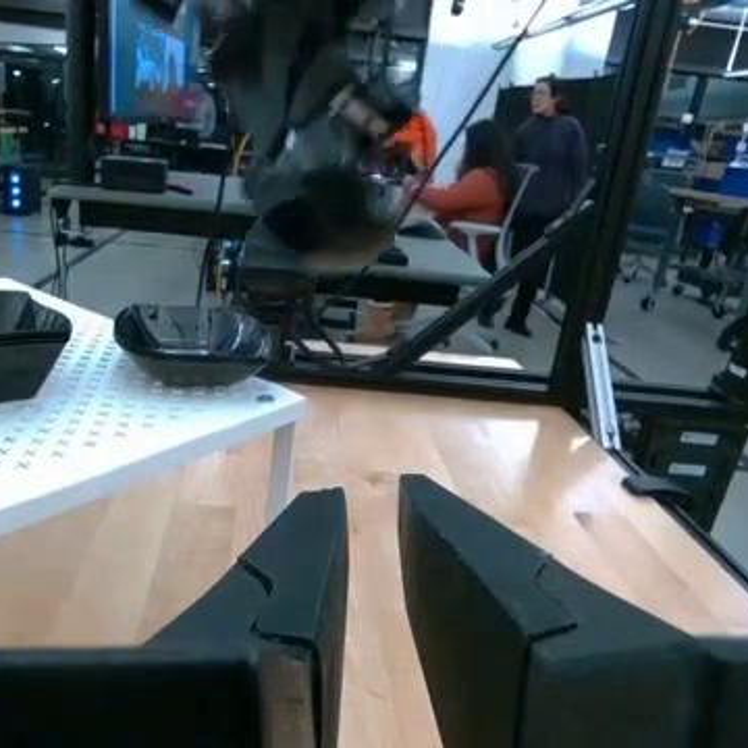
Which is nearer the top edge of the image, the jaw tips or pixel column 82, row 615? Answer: The jaw tips.
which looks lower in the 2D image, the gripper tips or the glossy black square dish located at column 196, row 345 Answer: The gripper tips.
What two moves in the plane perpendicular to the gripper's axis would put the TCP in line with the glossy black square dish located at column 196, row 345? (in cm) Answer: 7 cm left and 5 cm down.
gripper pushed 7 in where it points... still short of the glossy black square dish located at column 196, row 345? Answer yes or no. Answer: Yes.
